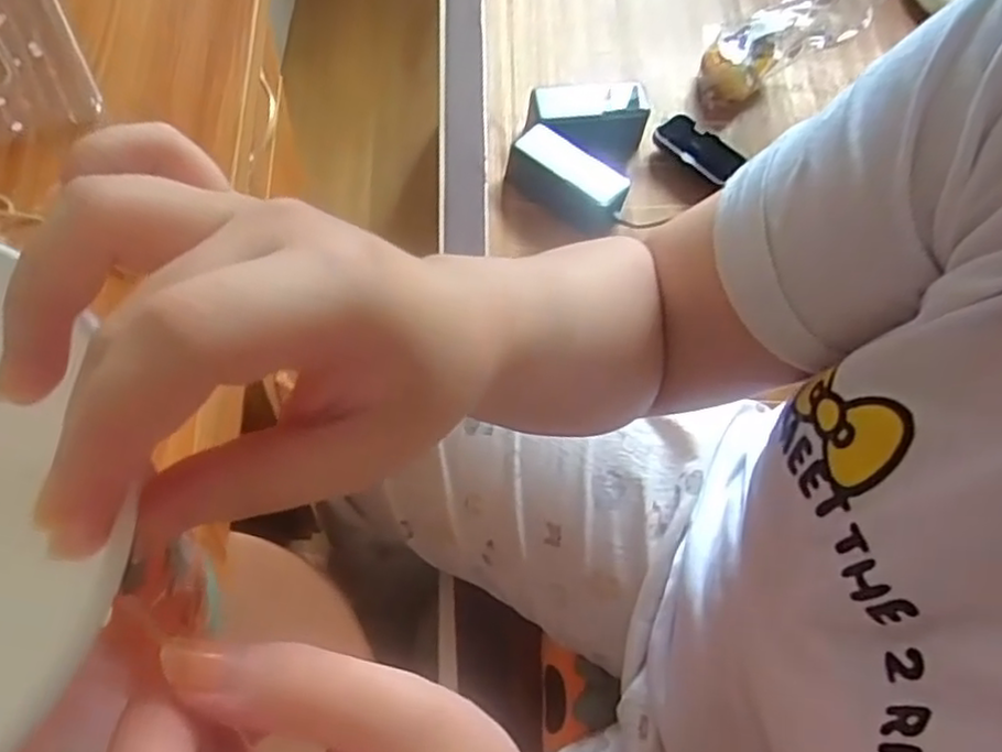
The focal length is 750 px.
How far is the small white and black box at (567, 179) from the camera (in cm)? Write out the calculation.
Opposite edges: (511, 145), (619, 214)
Actual span ≈ 13.9 cm
Span in the image = sqrt((619 - 511)^2 + (214 - 145)^2) = 128 px
Distance = focal length * actual span / span in the image = 750 * 13.9 / 128 = 81.4 cm
